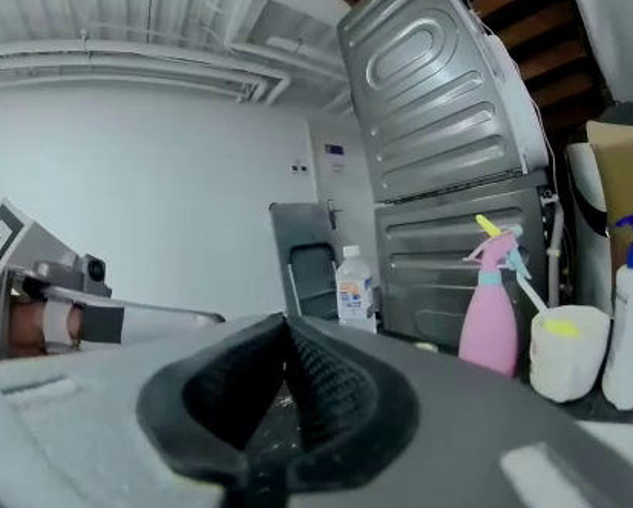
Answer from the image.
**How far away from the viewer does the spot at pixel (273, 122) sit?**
214.2 centimeters

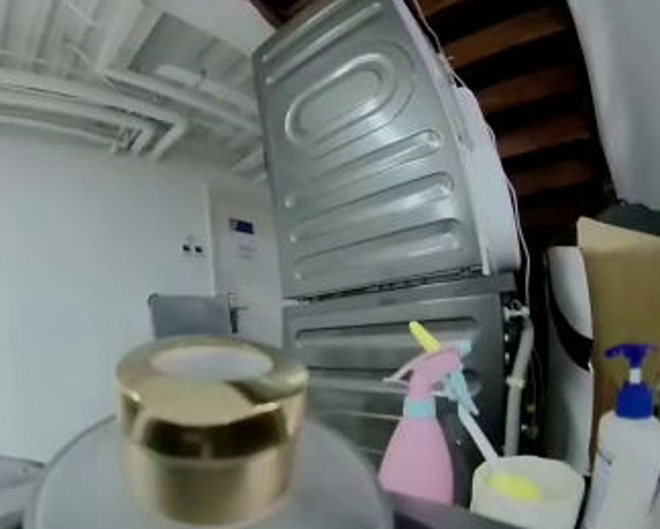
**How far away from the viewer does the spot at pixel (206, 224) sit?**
243.6 centimeters

